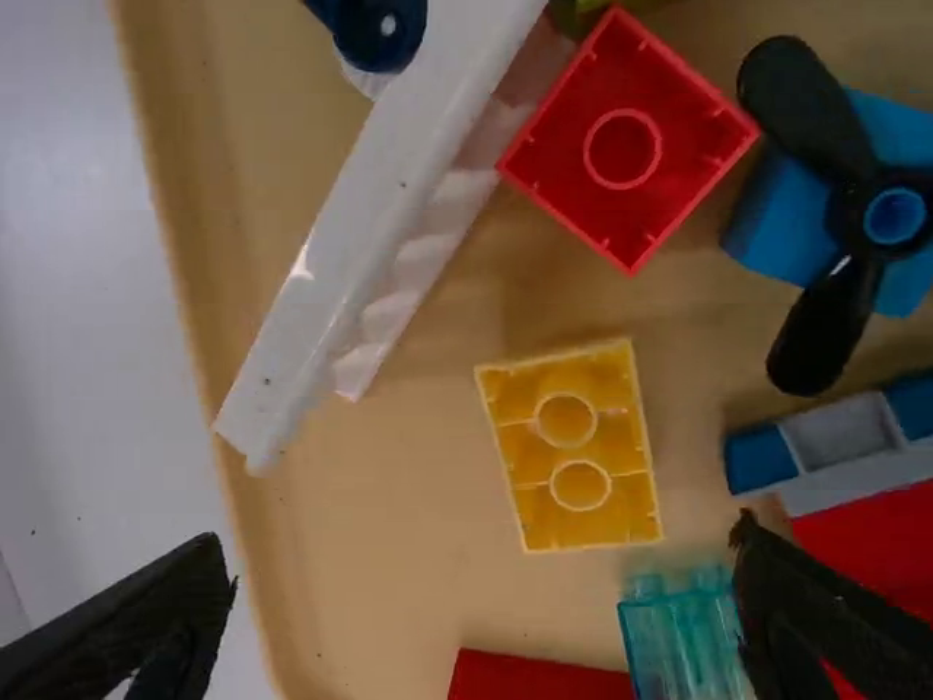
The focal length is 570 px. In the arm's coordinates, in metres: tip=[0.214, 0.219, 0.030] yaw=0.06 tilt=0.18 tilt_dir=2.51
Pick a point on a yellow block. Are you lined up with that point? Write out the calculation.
Yellow block: at (570, 445)
Going straight down, the gripper lands at: (501, 465)
Error right in the image ≈ 0.014 m
Error up in the image ≈ 0.006 m
Image right, in the arm's axes = (cos(yaw), sin(yaw)) = (cos(0.06), sin(0.06)) = (0.998, 0.060)
Image up, in the arm's axes = (-sin(yaw), cos(yaw)) = (-0.060, 0.998)
Move = error right × image right + error up × image up = 0.014 × (0.998, 0.060) + 0.006 × (-0.060, 0.998) = (0.014, 0.007) m
New position = tip + move = (0.214, 0.219) + (0.014, 0.007) = (0.228, 0.226) m
Length of the move = √(0.014² + 0.007²) = 0.016 m
Lined up (within 0.02 m)? 0.016 < 0.02, so yes
